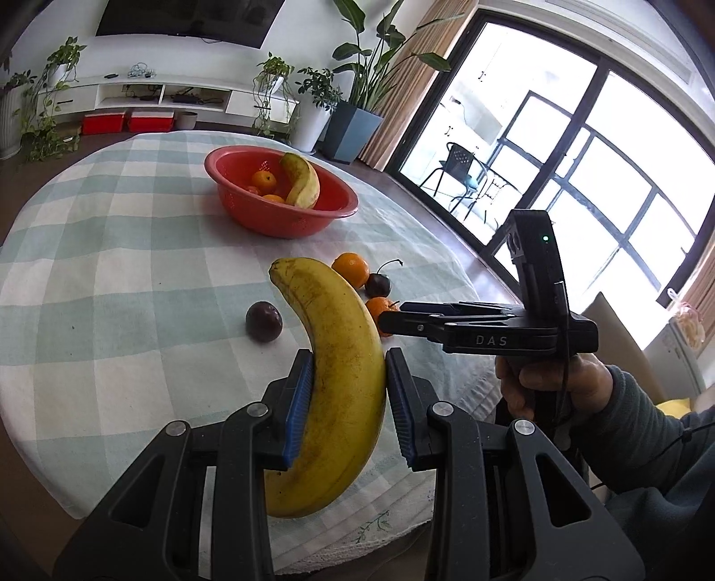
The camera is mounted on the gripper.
1. Next: the table at (112, 277) or point (255, 277), which is closer to the camera?
table at (112, 277)
2. Does this frame include the banana? (Y/N)
Y
